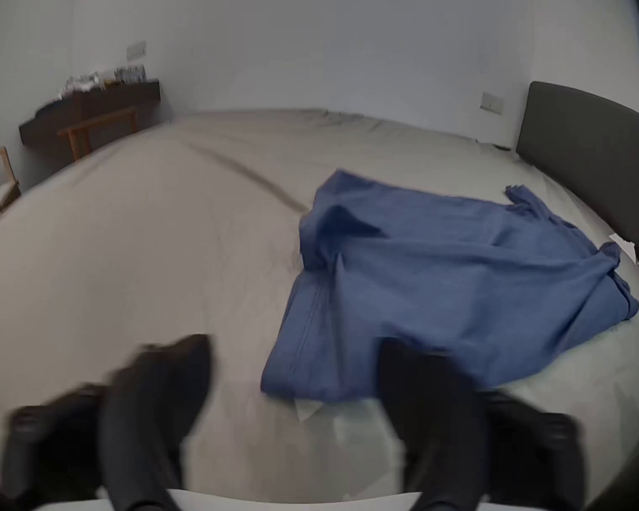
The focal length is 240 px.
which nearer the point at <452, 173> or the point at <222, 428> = point at <222, 428>
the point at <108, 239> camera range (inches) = 9.0
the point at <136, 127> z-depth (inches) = 33.5
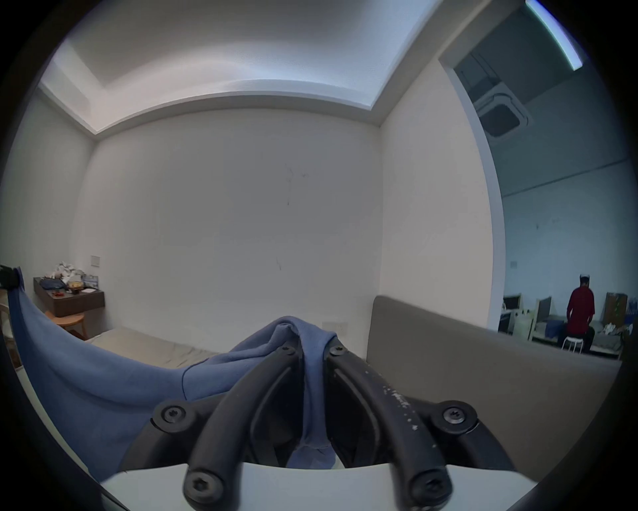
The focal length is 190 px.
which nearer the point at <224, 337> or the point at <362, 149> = point at <224, 337>
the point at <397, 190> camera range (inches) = 43.5
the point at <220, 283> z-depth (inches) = 43.3
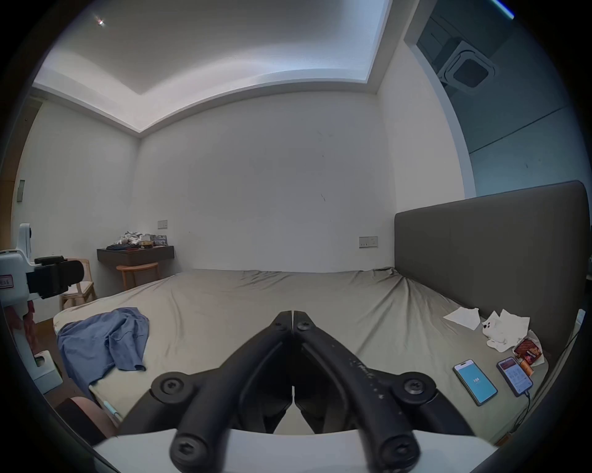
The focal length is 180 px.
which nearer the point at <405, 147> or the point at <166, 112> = point at <405, 147>
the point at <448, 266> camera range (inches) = 26.7
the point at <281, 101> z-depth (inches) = 58.9
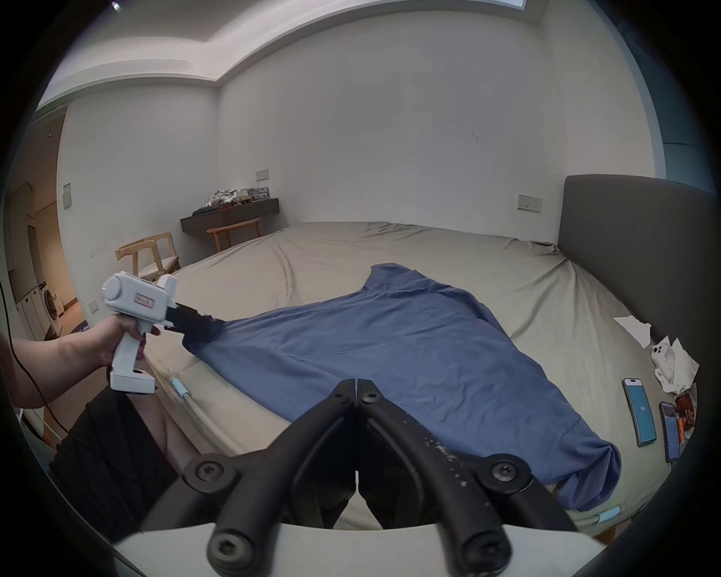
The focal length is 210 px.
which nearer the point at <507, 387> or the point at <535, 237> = point at <507, 387>
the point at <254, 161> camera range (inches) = 66.3
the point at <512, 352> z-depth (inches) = 12.8
